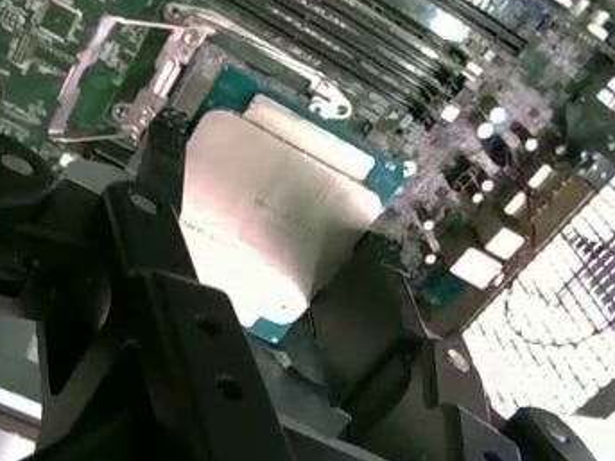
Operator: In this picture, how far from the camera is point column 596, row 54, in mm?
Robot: 360 mm
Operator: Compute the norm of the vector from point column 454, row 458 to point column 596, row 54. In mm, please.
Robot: 313 mm
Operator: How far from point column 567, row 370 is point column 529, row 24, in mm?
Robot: 247 mm
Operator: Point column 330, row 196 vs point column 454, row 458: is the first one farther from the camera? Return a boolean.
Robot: true
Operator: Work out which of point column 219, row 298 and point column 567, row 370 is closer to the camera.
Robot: point column 219, row 298
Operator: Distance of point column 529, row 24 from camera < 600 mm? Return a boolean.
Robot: true
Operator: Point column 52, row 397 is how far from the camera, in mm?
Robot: 96 mm
